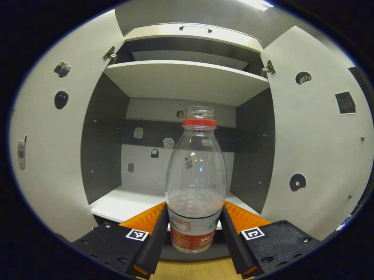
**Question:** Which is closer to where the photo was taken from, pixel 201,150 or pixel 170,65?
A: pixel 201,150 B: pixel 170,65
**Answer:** A: pixel 201,150

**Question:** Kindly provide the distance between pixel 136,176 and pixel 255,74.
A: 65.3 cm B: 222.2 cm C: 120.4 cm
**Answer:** A: 65.3 cm

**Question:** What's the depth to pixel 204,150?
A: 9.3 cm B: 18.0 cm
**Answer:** A: 9.3 cm

